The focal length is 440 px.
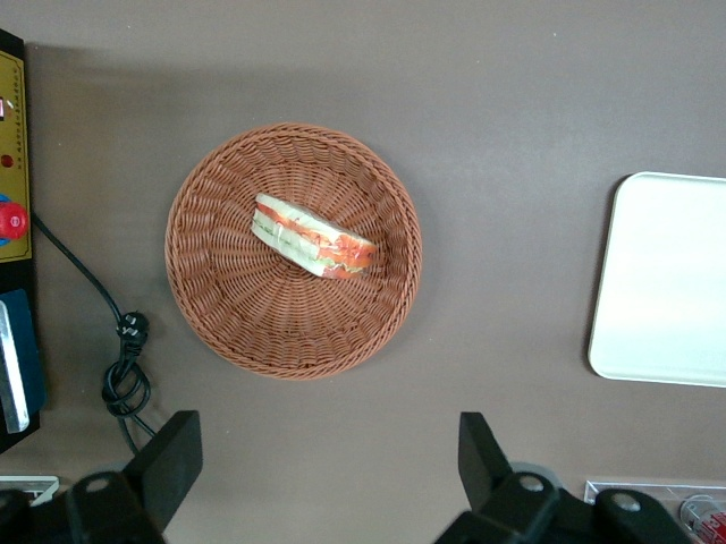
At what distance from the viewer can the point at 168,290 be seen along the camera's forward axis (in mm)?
562

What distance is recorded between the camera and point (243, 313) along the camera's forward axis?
554mm

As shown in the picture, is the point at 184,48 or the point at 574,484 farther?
the point at 574,484

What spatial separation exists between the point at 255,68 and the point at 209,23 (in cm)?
7.3

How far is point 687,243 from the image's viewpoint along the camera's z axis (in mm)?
551

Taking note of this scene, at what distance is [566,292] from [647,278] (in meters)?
0.10

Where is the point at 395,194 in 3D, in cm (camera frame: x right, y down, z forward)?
(3.2, -9.2, 48.6)

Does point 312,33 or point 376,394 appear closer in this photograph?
point 312,33

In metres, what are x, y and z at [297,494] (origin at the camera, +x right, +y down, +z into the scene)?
(-0.095, 0.301, 0.608)

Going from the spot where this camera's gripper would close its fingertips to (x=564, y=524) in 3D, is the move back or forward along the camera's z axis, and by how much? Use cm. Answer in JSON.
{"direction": "back", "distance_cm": 6.6}

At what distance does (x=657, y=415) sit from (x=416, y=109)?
51.5 centimetres

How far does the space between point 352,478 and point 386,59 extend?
54.5cm

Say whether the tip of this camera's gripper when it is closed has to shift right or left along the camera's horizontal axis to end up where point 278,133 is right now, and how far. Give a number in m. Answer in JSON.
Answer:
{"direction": "left", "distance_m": 0.083}

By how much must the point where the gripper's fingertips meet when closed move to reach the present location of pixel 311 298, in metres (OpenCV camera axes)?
(-0.056, -0.026, 0.387)

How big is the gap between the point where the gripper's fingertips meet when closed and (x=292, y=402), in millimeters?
446

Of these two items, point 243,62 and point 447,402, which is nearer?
point 243,62

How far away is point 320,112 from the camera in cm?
52.9

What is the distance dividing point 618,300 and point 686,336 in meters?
0.10

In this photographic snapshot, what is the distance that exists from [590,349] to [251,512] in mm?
513

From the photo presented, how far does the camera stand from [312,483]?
23.81 inches

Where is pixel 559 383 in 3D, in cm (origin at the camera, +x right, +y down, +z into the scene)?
(25.7, 14.1, 58.3)

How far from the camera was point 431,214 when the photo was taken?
1.798 feet

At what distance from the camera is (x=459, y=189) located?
1.783 feet

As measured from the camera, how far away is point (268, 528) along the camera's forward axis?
0.62 m

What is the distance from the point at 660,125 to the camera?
1.744 ft
